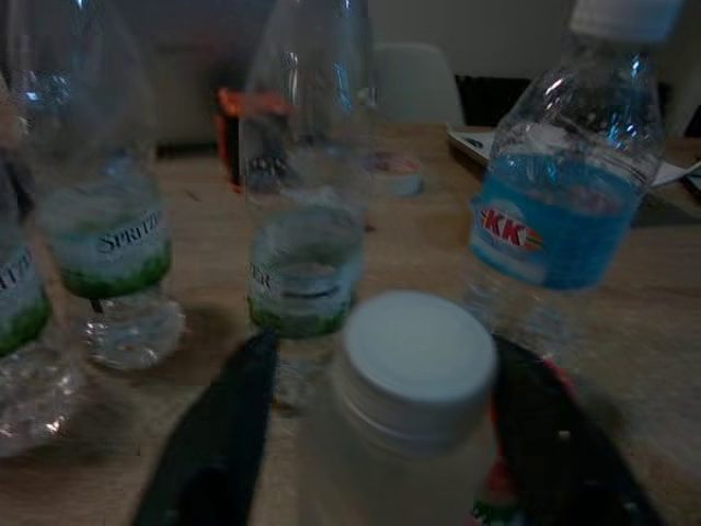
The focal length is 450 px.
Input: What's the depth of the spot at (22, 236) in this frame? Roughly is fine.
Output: 18 cm.
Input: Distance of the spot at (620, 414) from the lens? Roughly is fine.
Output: 24 cm.
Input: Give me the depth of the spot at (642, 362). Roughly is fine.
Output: 27 cm.
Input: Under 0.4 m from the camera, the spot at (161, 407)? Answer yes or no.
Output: Yes.
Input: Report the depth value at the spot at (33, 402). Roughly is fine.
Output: 20 cm.
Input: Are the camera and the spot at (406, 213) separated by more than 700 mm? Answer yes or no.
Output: No.
